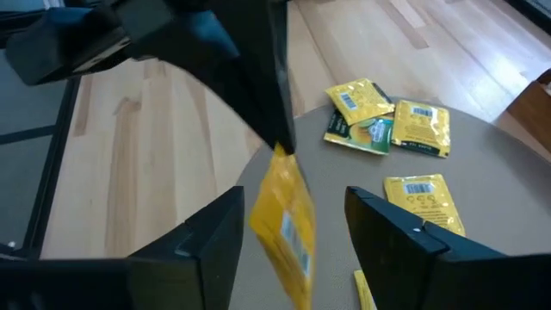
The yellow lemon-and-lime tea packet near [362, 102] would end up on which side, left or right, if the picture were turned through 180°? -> left
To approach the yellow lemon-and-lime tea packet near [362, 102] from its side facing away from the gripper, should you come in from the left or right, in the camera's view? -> right
